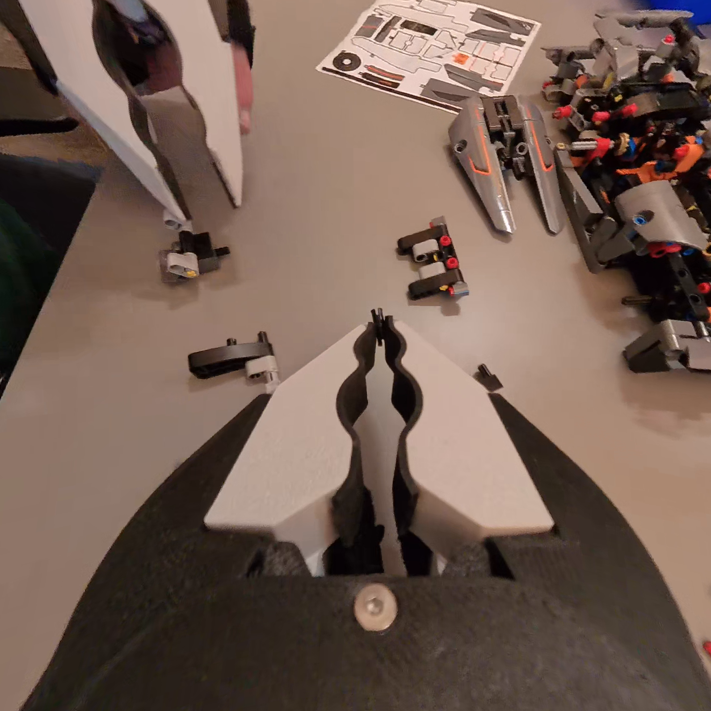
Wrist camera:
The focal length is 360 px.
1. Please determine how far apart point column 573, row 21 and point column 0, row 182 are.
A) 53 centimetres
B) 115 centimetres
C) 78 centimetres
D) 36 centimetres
A
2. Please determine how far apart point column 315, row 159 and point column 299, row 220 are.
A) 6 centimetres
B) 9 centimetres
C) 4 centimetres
A
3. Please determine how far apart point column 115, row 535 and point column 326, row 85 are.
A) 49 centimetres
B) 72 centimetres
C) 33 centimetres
C
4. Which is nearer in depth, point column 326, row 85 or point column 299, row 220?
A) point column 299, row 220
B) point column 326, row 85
A
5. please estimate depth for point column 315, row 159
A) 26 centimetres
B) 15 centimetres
A
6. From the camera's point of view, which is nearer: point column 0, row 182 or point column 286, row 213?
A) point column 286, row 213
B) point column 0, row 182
A
